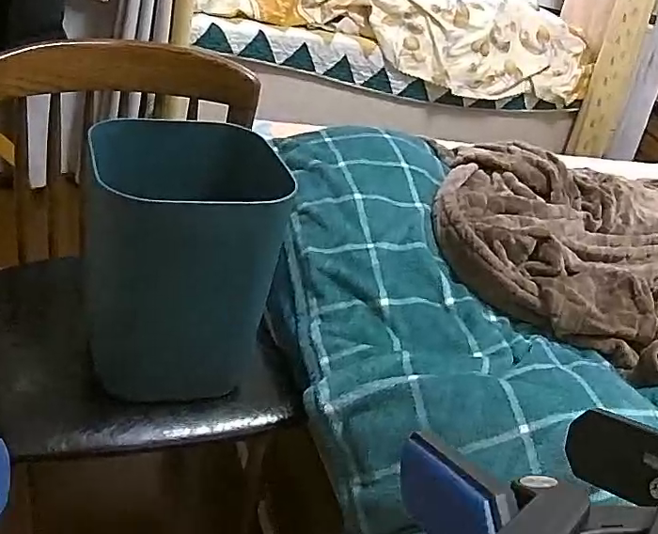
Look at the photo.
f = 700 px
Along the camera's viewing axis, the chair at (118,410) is 0.82 metres out.
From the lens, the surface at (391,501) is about 0.76 metres away.
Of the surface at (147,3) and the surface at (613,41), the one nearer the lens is the surface at (147,3).
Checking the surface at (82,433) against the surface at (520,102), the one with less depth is the surface at (82,433).
